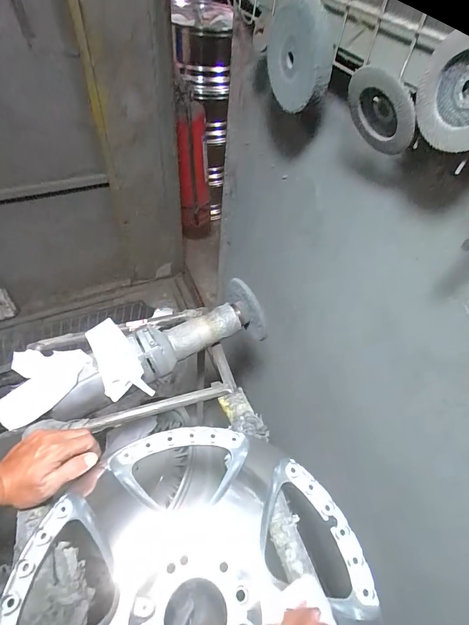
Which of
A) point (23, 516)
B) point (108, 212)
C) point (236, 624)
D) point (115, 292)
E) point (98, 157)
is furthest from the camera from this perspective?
point (115, 292)

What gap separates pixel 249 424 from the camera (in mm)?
559

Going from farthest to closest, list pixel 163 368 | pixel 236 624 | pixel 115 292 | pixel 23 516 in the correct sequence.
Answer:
pixel 115 292 > pixel 163 368 > pixel 23 516 > pixel 236 624

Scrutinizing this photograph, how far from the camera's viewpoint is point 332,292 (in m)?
0.744

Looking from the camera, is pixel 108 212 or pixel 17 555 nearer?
pixel 17 555

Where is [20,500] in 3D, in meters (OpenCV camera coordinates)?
(-0.270, 0.238, 0.437)

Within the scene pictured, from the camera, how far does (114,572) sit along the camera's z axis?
0.420 meters

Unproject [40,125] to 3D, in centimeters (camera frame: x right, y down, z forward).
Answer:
(-65.4, -62.8, 116.5)

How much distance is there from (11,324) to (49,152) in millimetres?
703

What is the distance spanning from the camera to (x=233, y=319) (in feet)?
2.079

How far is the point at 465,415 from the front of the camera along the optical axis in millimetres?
453

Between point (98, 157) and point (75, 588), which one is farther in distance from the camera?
point (98, 157)

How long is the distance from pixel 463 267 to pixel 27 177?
59.20 inches

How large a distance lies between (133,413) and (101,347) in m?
0.120

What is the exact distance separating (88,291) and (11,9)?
3.184 feet

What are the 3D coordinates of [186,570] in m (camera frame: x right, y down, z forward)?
(-0.059, 0.319, 0.428)

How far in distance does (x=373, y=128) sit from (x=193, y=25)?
4.615 ft

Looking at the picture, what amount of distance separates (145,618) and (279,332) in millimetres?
583

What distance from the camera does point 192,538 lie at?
18.11 inches

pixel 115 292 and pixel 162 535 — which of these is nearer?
pixel 162 535

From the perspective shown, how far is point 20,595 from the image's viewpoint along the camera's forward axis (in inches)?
15.59

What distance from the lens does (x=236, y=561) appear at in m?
0.444

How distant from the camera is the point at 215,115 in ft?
5.120
